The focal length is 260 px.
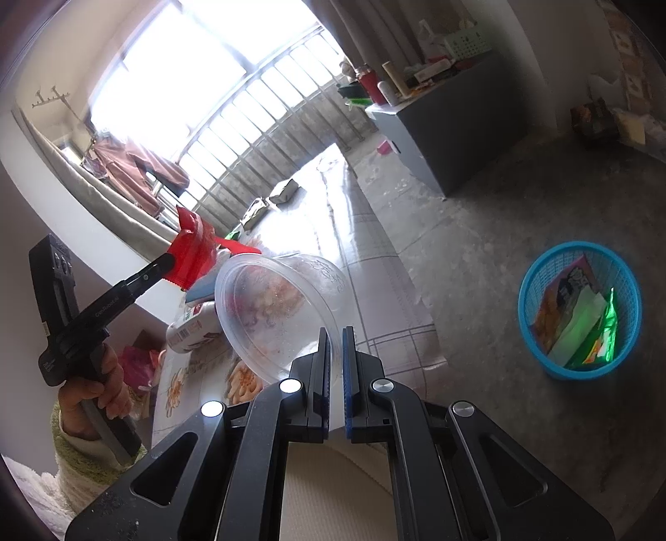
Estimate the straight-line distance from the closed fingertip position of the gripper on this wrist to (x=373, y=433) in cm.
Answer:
6.6

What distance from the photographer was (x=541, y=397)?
382 millimetres

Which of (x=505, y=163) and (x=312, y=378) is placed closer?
(x=312, y=378)

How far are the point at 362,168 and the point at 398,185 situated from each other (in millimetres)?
488

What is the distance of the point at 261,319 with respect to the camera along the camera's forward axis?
0.469 feet

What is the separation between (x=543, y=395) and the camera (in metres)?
0.381

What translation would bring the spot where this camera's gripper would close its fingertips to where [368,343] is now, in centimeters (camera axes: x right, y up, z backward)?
(2.0, -2.0, -6.8)

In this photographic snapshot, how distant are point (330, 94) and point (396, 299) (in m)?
2.098

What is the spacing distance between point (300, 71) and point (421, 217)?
1618mm

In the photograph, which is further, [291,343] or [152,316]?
[152,316]

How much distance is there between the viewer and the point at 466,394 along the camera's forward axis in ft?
1.673

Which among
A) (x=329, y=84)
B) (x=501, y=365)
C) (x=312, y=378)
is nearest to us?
(x=312, y=378)

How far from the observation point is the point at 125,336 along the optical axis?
3.348 ft

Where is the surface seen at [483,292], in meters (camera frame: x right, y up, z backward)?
(0.397, -0.054, -0.634)

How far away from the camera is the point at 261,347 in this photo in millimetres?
142

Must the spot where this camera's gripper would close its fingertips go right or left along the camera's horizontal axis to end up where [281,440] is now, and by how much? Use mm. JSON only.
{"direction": "left", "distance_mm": 17}

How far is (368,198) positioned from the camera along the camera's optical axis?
4.259ft

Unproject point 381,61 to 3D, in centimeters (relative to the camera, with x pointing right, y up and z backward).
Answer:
(17.1, 90.1, -80.2)

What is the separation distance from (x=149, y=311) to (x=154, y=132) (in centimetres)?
177.6

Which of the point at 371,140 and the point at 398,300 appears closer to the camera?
the point at 398,300

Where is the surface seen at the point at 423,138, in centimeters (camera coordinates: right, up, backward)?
(29.0, 47.0, -77.4)

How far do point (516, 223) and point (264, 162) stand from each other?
6.527ft

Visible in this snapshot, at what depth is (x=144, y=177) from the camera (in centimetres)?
147.2

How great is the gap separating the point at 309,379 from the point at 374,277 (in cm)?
17.2

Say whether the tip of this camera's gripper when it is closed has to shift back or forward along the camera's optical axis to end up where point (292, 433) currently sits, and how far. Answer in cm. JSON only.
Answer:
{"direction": "back", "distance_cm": 6.4}

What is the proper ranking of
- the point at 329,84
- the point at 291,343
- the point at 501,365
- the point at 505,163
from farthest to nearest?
the point at 329,84, the point at 505,163, the point at 501,365, the point at 291,343

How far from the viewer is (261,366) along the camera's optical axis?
0.141m
